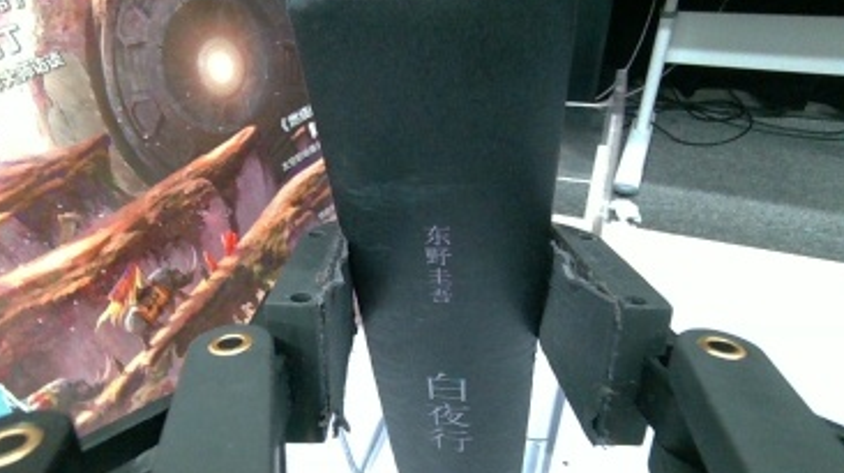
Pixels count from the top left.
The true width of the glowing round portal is 2 cm.
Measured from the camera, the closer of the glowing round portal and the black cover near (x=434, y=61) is the black cover.
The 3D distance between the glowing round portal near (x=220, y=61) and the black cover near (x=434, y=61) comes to 16 cm.
